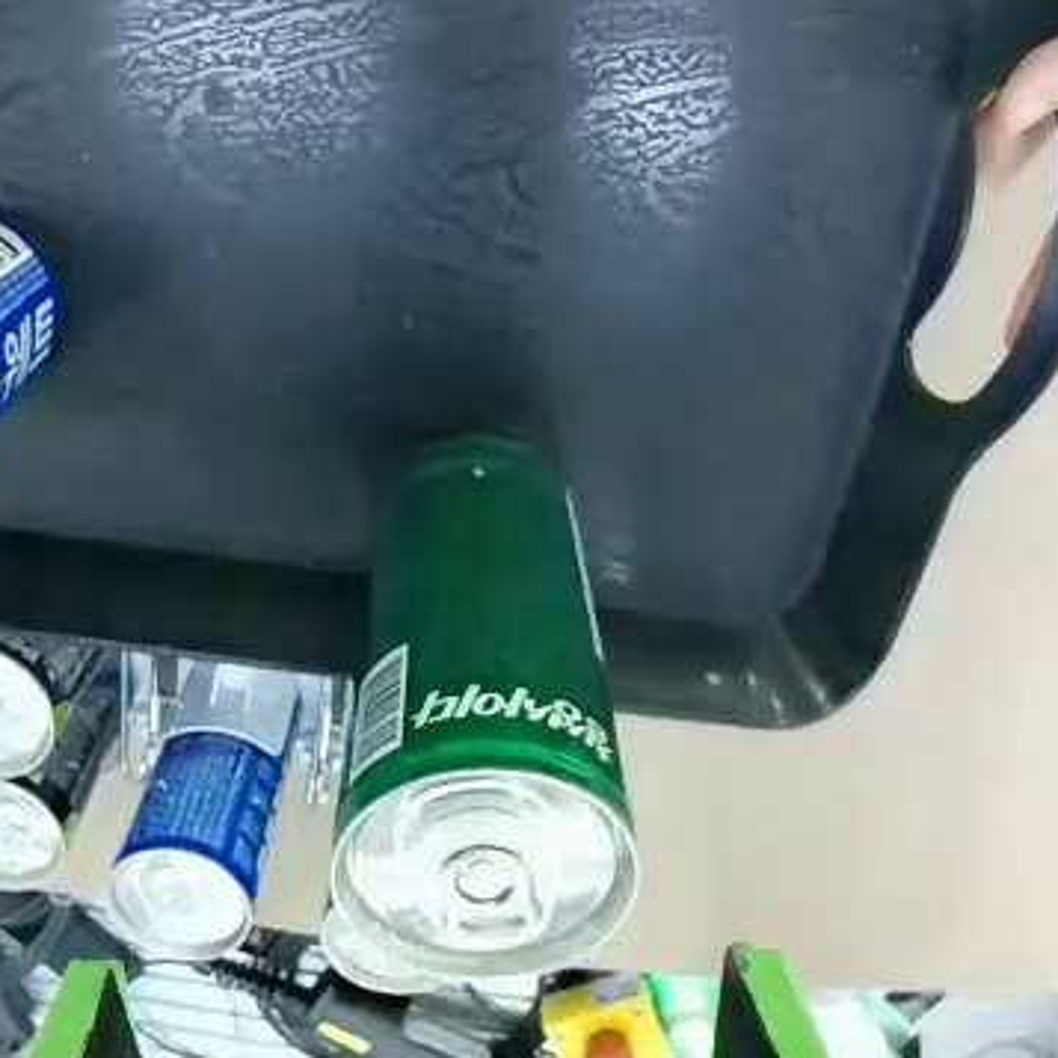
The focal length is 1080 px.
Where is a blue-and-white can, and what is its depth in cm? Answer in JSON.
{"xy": [188, 872], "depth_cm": 34.6}
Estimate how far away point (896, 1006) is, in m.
0.754
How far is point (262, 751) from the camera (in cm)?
40.1
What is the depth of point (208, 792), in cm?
37.1
